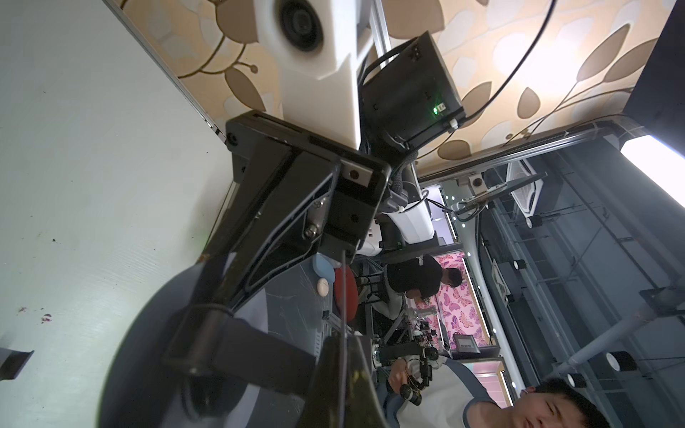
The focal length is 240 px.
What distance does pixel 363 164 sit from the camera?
0.145 m

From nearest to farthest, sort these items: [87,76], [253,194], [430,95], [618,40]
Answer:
[253,194], [430,95], [87,76], [618,40]

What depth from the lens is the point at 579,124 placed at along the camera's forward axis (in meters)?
0.618

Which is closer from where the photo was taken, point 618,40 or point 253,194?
point 253,194

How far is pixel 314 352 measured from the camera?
728 mm

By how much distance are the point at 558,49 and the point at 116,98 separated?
2.717 ft

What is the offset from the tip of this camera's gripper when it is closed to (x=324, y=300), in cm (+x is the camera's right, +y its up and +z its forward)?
(-6.2, -24.6, 77.8)

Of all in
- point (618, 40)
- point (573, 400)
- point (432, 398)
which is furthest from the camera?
point (432, 398)

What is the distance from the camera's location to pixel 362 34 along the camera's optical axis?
0.121m

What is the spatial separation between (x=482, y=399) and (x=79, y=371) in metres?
1.103

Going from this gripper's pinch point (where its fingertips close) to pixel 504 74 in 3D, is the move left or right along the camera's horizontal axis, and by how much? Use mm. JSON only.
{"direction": "right", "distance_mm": 365}

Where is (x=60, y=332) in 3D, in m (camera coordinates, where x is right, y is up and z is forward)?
(-0.309, -0.122, 0.261)

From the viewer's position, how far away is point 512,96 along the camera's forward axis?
57.1 centimetres

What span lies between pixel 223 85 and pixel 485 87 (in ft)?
2.020

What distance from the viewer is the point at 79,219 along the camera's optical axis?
0.974ft

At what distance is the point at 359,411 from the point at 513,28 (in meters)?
0.662

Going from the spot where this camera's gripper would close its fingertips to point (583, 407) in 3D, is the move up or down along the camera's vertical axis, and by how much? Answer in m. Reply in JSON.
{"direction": "down", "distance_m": 0.464}

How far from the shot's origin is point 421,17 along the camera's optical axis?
1.518ft

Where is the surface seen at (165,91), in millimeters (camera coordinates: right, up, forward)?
(-334, 217, 449)

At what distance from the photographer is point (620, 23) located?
1.533ft

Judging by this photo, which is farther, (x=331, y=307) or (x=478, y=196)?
(x=331, y=307)

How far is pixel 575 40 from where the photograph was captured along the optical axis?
488 millimetres

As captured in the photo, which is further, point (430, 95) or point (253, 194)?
point (430, 95)

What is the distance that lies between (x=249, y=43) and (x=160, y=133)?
25.2cm

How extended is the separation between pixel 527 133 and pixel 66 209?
92.7 centimetres

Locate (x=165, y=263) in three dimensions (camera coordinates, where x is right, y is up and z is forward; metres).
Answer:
(-0.283, -0.074, 0.381)

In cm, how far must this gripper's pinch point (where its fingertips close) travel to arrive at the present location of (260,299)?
4.7
